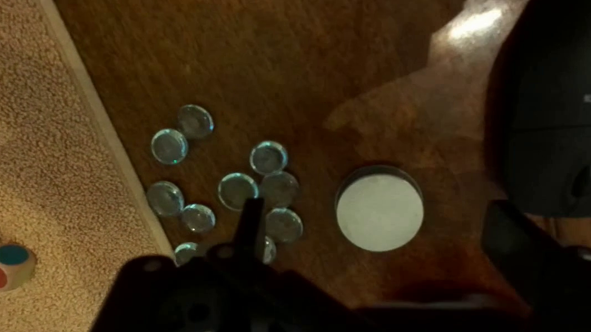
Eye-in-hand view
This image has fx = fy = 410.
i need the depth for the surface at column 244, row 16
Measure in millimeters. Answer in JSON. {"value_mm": 187}
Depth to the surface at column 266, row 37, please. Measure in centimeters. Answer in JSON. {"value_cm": 18.9}
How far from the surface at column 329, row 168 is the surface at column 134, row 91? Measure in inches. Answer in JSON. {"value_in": 4.1}
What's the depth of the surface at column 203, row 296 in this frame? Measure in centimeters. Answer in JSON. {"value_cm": 11.2}
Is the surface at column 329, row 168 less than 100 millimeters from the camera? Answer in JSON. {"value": false}
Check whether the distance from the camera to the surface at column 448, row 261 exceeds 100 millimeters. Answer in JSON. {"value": true}
